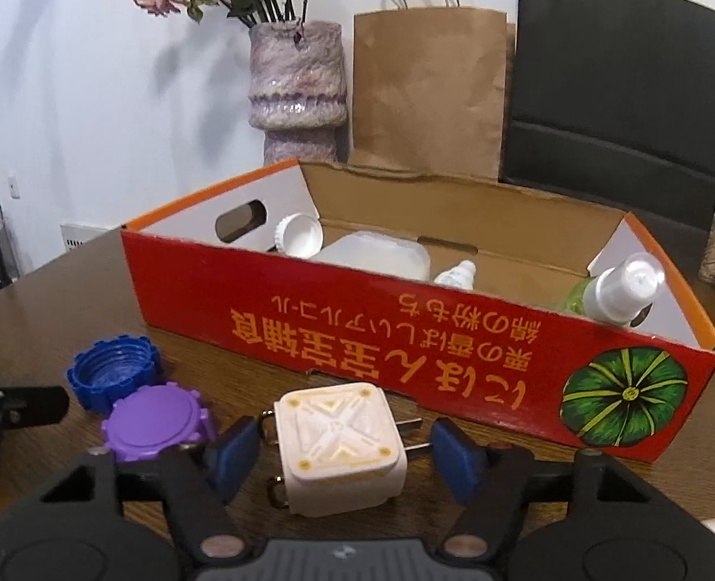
Give me the difference in range between the spot at 528,66 and the box seen at 401,338, the first being farther. Reply in plain English. -> Around 0.188 m deeper.
Give me the difference in range between the spot at 221,49 and the spot at 378,498, the first being farther. Reply in plain English. -> Around 0.487 m deeper.
Give me the difference in range between the spot at 280,238 and the spot at 241,284, the first being farther. Reply in plain English. -> Around 0.126 m deeper.
Give me the difference in range between the spot at 117,120 and the spot at 587,136, the first being farther. Reply in plain English. -> Around 0.406 m deeper.
Estimate how far the spot at 241,284 lies from the box seen at 401,338 in the physical scene. Reply in plain English. -> They're about 0.085 m apart.
